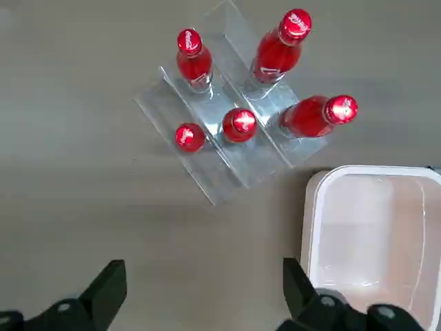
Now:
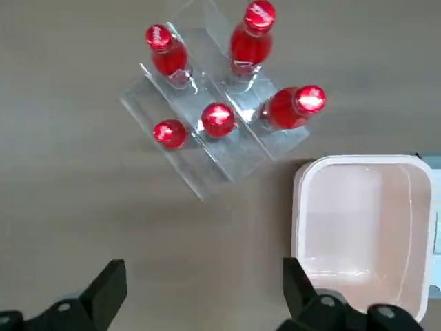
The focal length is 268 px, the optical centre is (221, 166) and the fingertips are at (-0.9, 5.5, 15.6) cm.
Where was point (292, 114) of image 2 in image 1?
[320, 122]
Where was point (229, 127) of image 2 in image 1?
[251, 133]
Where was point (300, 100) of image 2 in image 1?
[333, 110]
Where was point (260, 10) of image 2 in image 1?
[297, 19]
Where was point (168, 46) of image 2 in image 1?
[197, 51]
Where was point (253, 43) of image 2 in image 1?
[284, 51]
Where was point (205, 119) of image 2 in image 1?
[228, 124]
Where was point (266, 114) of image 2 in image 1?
[287, 122]
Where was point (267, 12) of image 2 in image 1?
[303, 22]
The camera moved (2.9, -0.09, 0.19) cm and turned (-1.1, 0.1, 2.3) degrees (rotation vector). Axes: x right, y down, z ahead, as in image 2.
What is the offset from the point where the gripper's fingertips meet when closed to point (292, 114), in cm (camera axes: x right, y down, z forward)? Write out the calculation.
Match in image 1: (320, 122)
Lens distortion: small
With the camera's turn undone = (320, 122) rotated by (1.1, -0.1, -2.3) degrees = (318, 113)
Disparity in x = 318 - 292 = 26 px
Pixels from centre = 318 - 221 = 97 px
Depth = (focal length × move right - pixels from centre × move ahead) / disparity = (268 × 2.9 - 97 × 0.19) / 26 = (777.2 - 18.43) / 26 = 758.77 / 26 = 29.2 cm
Right of the camera = (x - centre x) × depth / focal length = (292 - 221) × 29.2 / 268 = 7.7 cm
Down from the camera = (y - centre y) × depth / focal length = (114 - 166) × 29.2 / 268 = -5.7 cm
Offset = (right, down, depth) - fingertips = (7.7, -5.7, 29.2) - (-0.9, 5.5, 15.6) = (8.6, -11.2, 13.6) cm
Between the fingers? no
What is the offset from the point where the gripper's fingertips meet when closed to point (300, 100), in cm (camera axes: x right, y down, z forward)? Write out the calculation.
Match in image 1: (333, 110)
Lens distortion: small
With the camera's turn undone = (333, 110) rotated by (1.1, -0.1, -2.3) degrees = (330, 100)
Disparity in x = 330 - 300 = 30 px
Pixels from centre = 330 - 221 = 109 px
Depth = (focal length × move right - pixels from centre × move ahead) / disparity = (268 × 2.9 - 109 × 0.19) / 30 = (777.2 - 20.71) / 30 = 756.49 / 30 = 25.2 cm
Right of the camera = (x - centre x) × depth / focal length = (300 - 221) × 25.2 / 268 = 7.4 cm
Down from the camera = (y - centre y) × depth / focal length = (100 - 166) × 25.2 / 268 = -6.2 cm
Offset = (right, down, depth) - fingertips = (7.4, -6.2, 25.2) - (-0.9, 5.5, 15.6) = (8.3, -11.7, 9.6) cm
Between the fingers? no
